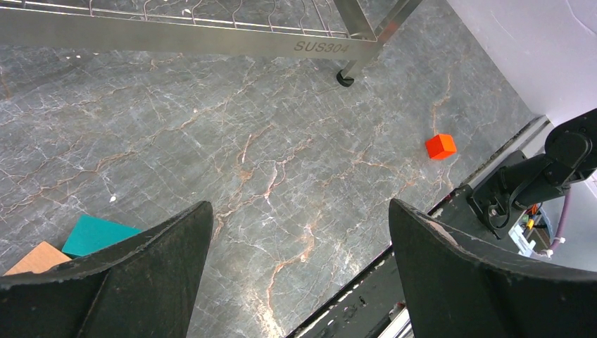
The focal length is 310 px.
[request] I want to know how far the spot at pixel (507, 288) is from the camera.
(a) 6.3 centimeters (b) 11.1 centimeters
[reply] a
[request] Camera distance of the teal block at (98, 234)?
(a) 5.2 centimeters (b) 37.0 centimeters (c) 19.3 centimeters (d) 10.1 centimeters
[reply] c
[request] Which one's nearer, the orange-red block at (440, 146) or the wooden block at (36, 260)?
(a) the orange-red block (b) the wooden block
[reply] b
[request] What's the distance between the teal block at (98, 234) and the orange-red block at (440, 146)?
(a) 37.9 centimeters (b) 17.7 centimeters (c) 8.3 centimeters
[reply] a
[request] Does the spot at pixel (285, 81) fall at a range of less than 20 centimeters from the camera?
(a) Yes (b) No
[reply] b
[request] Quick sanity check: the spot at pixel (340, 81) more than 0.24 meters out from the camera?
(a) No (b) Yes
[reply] b
